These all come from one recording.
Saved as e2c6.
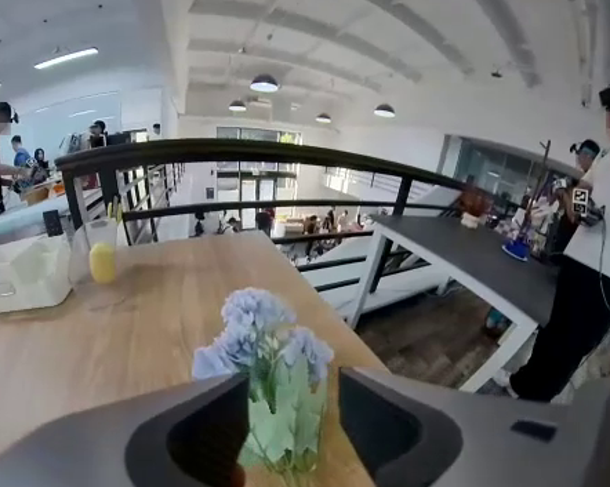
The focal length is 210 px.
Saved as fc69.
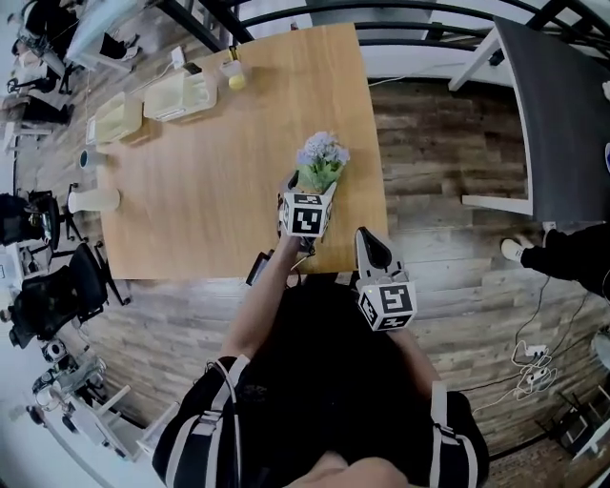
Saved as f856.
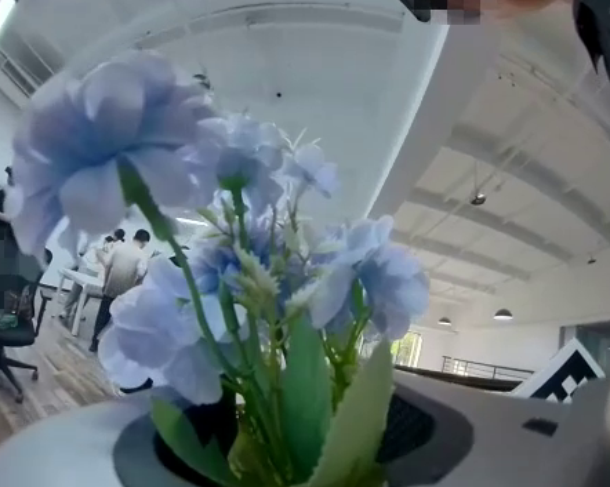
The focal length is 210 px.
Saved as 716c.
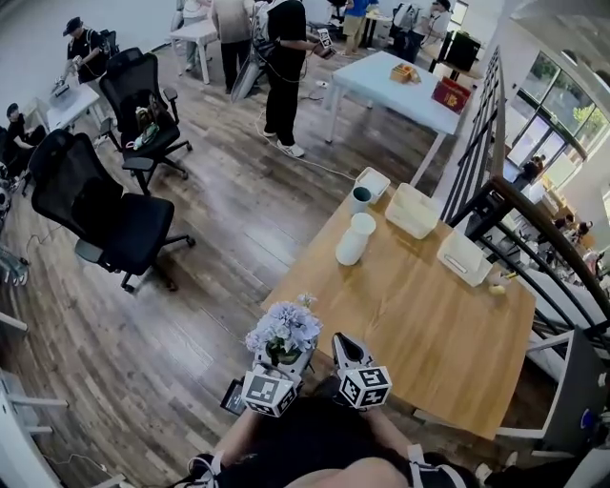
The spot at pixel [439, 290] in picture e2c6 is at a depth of 6 ft.
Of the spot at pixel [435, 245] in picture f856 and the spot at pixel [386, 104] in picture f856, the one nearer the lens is the spot at pixel [386, 104] in picture f856.
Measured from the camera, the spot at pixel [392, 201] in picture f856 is 5 ft away.
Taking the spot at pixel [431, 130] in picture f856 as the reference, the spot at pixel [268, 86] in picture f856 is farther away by 5 ft.
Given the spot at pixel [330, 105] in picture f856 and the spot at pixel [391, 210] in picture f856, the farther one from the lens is the spot at pixel [330, 105] in picture f856.
